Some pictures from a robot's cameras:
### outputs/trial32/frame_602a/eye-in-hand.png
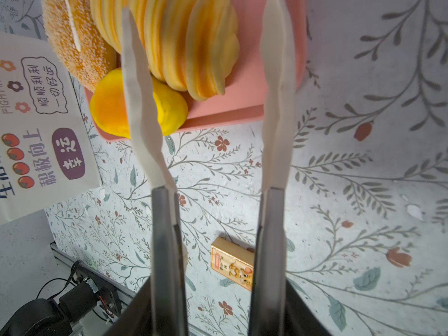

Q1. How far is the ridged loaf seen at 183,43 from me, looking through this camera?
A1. 4.6 in

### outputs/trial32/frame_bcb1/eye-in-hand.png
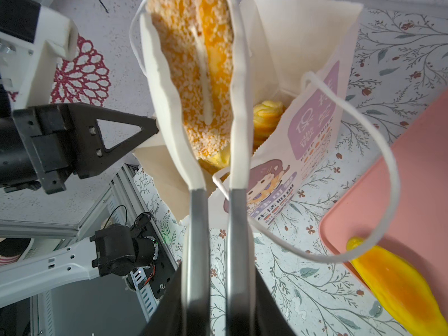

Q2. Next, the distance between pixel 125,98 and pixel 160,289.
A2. 19.3 in

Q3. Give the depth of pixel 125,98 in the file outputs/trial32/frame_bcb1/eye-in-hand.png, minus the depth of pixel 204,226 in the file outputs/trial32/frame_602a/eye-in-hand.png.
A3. 12.9 in

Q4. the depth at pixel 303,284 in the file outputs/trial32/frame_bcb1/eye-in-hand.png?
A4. 13.0 in

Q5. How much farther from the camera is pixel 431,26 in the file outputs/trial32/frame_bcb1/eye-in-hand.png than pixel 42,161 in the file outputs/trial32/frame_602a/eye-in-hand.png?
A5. 4.7 in

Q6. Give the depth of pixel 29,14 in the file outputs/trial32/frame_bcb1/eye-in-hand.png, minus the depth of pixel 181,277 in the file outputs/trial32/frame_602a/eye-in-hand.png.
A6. 3.0 in

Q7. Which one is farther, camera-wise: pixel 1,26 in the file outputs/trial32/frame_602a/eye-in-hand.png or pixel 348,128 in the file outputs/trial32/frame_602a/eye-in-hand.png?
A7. pixel 1,26 in the file outputs/trial32/frame_602a/eye-in-hand.png

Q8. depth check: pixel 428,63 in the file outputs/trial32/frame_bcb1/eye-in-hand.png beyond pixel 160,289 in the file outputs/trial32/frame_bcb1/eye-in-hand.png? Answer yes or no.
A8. no

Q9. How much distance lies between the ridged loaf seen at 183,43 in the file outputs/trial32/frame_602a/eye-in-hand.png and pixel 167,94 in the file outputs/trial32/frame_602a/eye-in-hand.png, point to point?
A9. 1.5 in

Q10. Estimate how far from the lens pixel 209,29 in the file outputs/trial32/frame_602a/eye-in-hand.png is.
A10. 4.3 in

